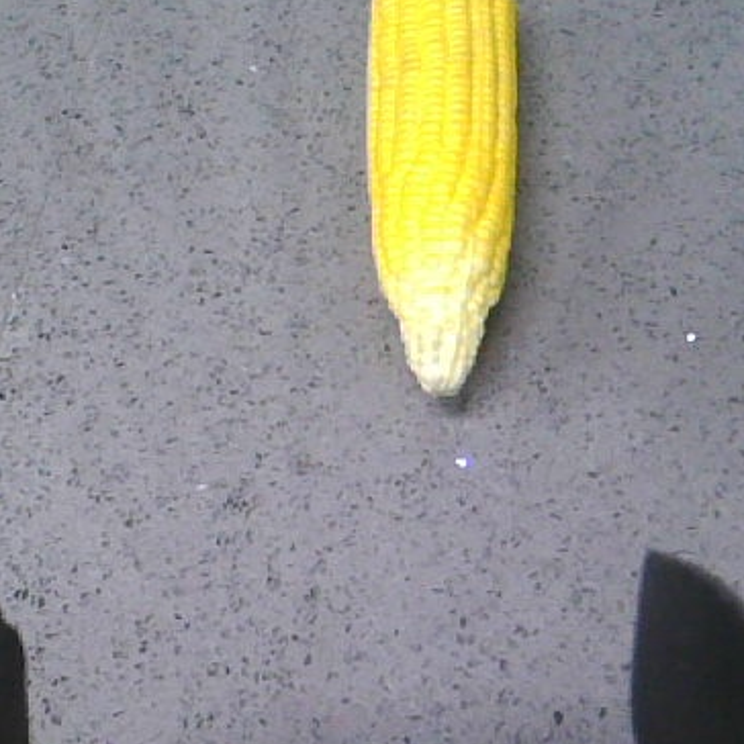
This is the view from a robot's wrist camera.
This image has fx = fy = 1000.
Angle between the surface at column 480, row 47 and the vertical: 70 deg
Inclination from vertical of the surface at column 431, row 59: 82 deg
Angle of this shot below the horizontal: 57 deg
